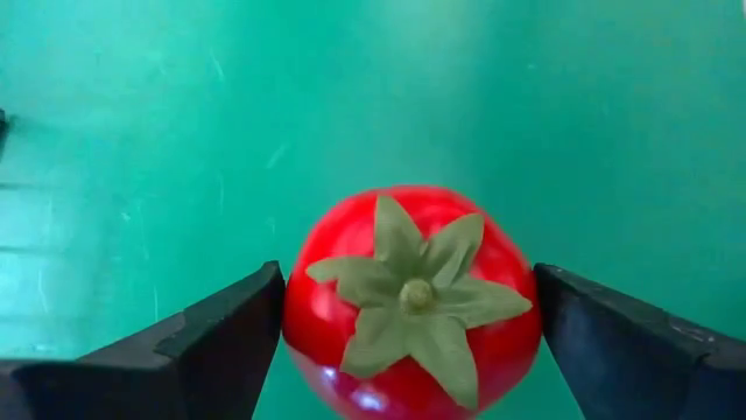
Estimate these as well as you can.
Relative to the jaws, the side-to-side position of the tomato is 0.3 inches left.
